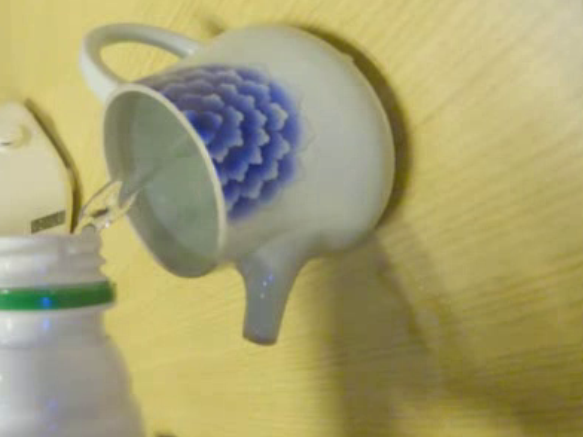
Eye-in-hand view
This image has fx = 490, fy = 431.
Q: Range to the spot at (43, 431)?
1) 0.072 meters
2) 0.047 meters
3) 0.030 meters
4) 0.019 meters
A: 1)
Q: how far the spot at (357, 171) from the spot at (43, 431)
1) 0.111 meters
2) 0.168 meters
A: 1)
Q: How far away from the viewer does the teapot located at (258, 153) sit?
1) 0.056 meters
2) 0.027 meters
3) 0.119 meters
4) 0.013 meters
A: 3)
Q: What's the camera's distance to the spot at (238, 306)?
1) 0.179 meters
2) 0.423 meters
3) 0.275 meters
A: 3)
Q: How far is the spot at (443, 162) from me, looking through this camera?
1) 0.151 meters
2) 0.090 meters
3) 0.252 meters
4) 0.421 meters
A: 1)
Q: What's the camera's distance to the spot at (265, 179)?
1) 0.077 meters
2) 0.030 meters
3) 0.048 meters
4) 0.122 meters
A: 4)
